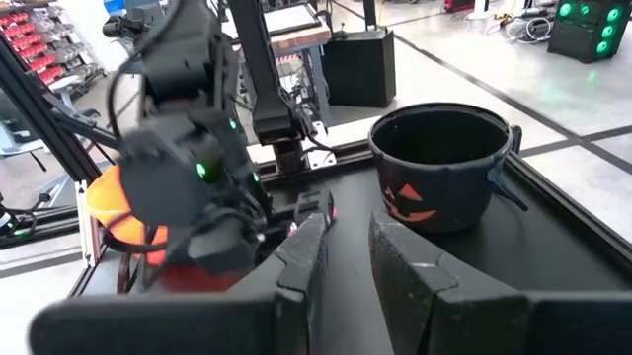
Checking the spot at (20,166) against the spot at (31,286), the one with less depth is the spot at (31,286).
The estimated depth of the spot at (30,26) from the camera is 3.84 m.
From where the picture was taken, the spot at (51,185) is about 2.28 m away.
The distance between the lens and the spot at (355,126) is 0.75 m.
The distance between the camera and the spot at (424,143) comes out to 0.52 m.
